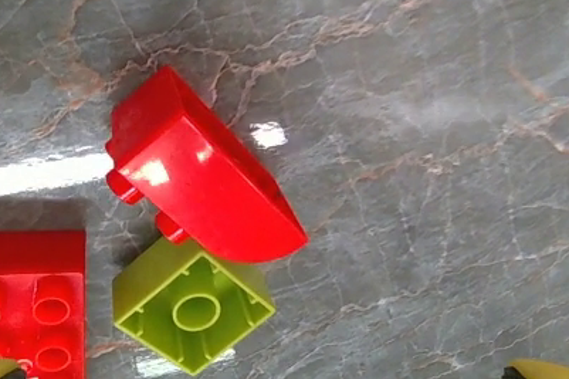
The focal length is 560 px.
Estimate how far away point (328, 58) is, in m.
0.148
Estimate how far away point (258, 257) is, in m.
0.134
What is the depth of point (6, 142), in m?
0.137
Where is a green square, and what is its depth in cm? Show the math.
Location: (186, 301)
Endpoints: (146, 251), (230, 346)
Size in the image = √((230 - 146)² + (346 - 251)²) = 127 px
Physical size ≈ 3.6 cm
Distance from the camera = focal length · physical size / size in the image = 560 · 3.6 / 127 = 15.9 cm
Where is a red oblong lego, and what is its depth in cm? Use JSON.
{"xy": [176, 155], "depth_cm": 11.6}
